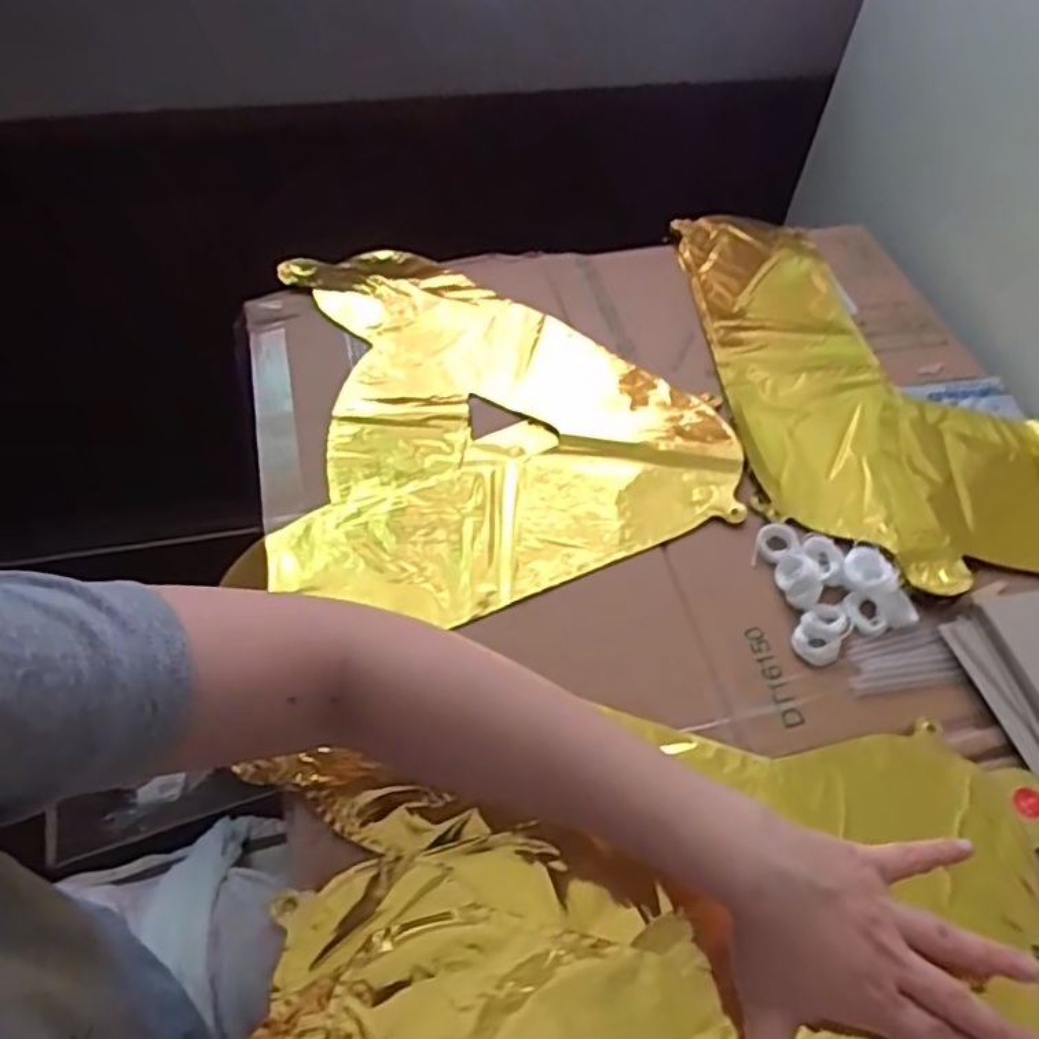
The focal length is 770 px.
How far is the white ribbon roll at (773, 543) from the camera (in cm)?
49.7
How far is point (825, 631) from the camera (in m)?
0.460
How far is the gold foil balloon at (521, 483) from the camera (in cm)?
56.2
